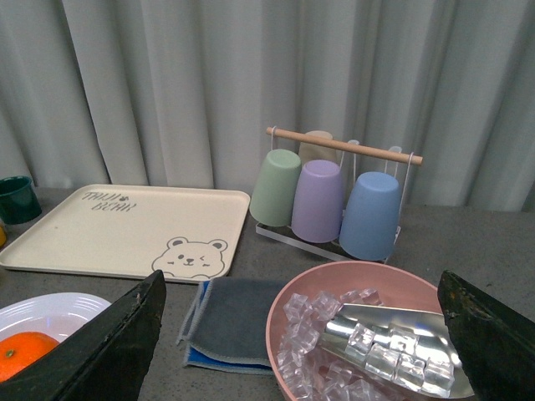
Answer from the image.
If the metal scoop at (422,327) were pushed directly away from the centre of the photo, which way would it move in the image, left or right?
right
If the orange at (21,348) were removed, would the number of items to the left of the gripper, from the camera's view, go down?
yes
Which is horizontally closer to the right edge of the image, the orange at (21,348) or the metal scoop at (422,327)?
the metal scoop
